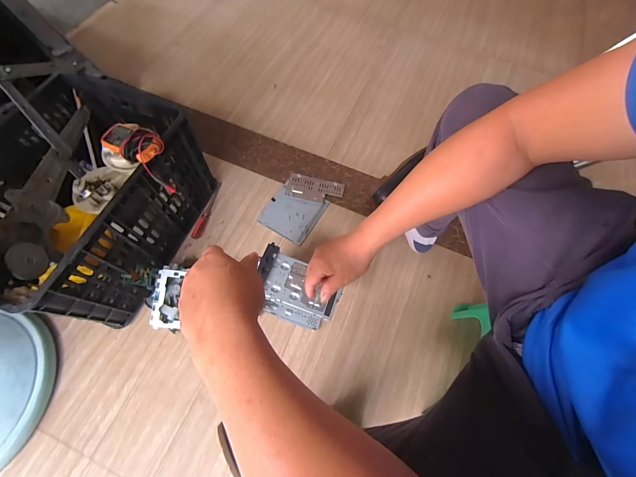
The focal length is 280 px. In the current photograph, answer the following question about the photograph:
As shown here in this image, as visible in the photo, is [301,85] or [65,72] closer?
[65,72]

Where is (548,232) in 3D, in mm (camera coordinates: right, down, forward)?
(310, -9, 379)

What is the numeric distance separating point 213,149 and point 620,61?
3.083 feet

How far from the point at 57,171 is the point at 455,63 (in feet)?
4.687

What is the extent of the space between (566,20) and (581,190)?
5.624 feet

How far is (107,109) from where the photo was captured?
0.751m

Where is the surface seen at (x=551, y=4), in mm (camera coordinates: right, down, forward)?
(1194, -1198, 1442)

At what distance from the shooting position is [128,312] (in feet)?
2.321

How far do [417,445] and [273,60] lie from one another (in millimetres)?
1290

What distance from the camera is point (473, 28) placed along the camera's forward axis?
52.02 inches

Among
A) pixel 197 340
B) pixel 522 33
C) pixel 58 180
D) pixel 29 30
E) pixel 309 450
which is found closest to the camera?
pixel 309 450

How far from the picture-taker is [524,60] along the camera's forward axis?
49.09 inches

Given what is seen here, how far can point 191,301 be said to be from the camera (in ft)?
0.814

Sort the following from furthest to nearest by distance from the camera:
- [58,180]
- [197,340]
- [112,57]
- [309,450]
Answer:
[112,57] → [58,180] → [197,340] → [309,450]

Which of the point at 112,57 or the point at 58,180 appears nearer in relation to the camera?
the point at 58,180

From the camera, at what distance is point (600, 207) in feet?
1.169

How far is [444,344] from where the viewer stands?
0.731 m

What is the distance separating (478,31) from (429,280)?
1269 mm

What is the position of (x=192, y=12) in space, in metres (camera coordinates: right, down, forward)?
(-0.573, -1.036, 1.291)

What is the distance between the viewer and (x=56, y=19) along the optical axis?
47.87 inches

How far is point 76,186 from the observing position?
0.591m

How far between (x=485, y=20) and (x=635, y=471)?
180.9 centimetres

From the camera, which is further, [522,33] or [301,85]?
[522,33]
